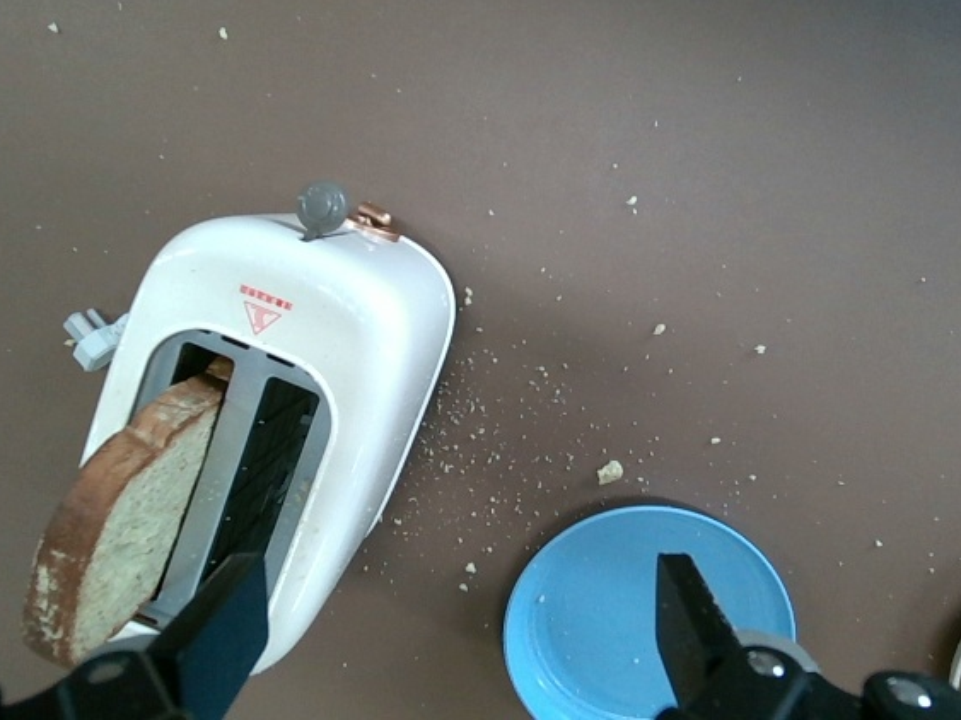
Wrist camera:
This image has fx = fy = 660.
Q: Need the left-right offset of the slice at 108,541 wrt the fingertips. (Unit: inches) Round it.
A: 5 left
Q: To aim straight at the blue plate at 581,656, how far up or down in the end effector's frame should the gripper travel in inches? Round it.
A: 8 down
Q: Where does the blue plate sit, left or right, with respect to the gripper?
A: right
Q: Project the fingertip-to-slice at 108,541 vector onto the approach axis: how long is it in inches? Round it.
A: 3
